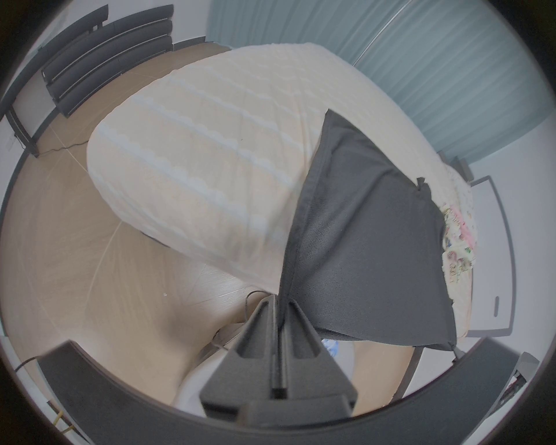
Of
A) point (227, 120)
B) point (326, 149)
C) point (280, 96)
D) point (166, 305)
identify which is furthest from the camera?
point (166, 305)

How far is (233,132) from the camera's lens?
197 mm

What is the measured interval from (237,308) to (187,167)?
535mm

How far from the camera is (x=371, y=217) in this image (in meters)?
0.232

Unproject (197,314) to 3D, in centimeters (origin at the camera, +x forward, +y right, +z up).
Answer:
(46.3, -29.6, -33.9)

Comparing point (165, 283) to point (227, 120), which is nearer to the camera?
point (227, 120)

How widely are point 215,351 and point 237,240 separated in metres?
0.357

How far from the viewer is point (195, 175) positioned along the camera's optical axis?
162mm

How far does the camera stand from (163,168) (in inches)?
5.87

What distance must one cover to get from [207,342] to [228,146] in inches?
25.41

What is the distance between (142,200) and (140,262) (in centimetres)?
47.7

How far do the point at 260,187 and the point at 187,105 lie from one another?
0.623 feet

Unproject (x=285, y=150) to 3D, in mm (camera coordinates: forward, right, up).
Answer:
(221, 13, 112)

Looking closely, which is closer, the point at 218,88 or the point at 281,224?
the point at 281,224

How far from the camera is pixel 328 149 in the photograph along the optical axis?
233mm

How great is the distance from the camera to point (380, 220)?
0.773 feet

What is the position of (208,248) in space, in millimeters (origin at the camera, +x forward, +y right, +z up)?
(181, -88, -33)

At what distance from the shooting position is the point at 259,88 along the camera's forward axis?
0.830ft

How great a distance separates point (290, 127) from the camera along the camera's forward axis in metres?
0.242

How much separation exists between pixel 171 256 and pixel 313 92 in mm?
700

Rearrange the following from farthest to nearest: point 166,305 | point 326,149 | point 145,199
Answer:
point 166,305, point 326,149, point 145,199

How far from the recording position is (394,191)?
275 millimetres

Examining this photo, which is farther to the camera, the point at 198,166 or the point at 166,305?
the point at 166,305
